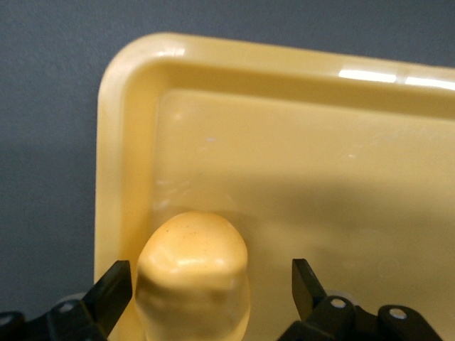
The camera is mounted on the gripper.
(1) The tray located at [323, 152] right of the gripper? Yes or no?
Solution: Yes
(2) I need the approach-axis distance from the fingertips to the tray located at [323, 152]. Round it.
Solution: 1 centimeter
